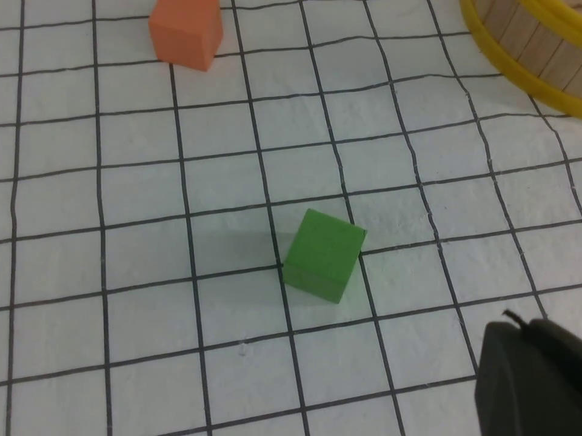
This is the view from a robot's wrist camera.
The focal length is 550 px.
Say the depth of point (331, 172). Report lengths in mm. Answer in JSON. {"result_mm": 345}
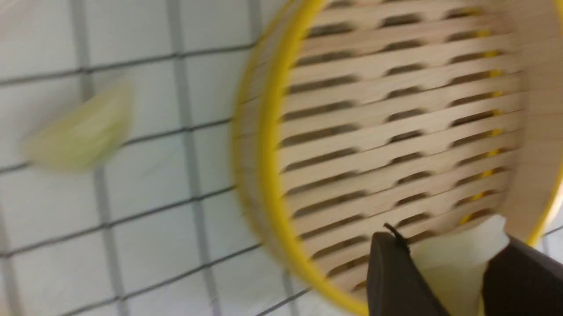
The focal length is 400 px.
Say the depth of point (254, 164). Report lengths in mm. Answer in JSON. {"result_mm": 194}
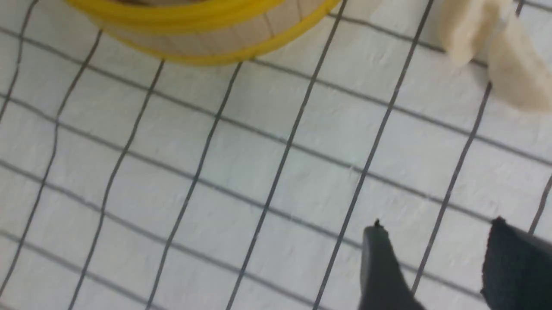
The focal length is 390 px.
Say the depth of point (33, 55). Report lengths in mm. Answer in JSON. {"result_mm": 265}
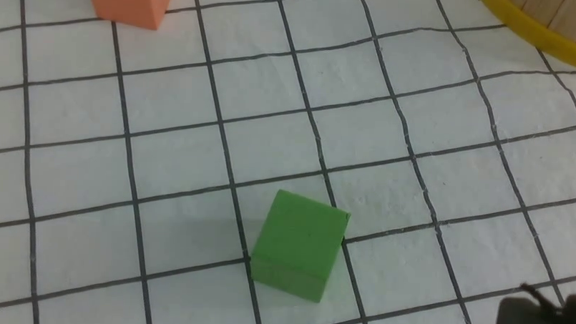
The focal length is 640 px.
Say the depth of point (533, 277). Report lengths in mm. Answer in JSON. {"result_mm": 312}
